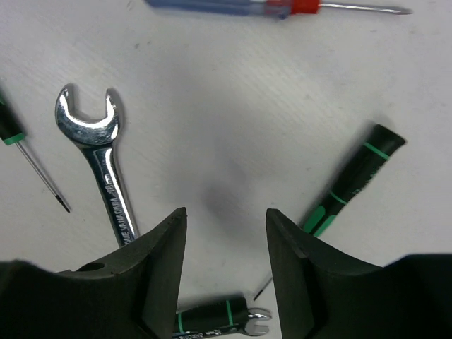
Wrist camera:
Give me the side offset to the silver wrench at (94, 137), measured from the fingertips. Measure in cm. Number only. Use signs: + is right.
-7.3
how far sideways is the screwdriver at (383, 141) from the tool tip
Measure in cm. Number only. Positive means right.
9.3
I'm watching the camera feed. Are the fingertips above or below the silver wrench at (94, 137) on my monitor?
below
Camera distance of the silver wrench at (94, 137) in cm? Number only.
15.4
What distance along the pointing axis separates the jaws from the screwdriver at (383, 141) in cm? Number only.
3.9
